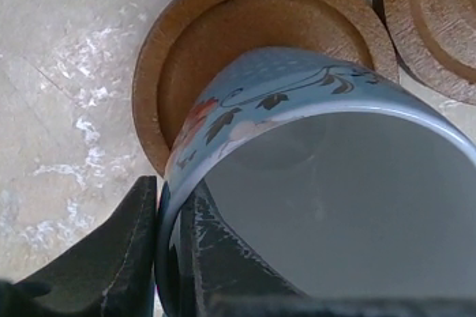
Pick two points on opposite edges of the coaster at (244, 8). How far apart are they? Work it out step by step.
Real size ≈ 9.9 cm
Opposite edges: (132, 95), (366, 3)
Apparent size = √((366 - 132)² + (95 - 3)²) = 251 px
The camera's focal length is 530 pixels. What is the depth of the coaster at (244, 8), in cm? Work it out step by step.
Depth = focal length × real size / apparent size = 530 × 9.9 / 251 = 20.9 cm
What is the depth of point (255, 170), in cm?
20.6
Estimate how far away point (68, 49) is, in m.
0.218
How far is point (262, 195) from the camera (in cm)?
19.8
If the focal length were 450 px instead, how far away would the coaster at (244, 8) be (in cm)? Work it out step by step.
Depth = focal length × real size / apparent size = 450 × 9.9 / 251 = 17.7 cm
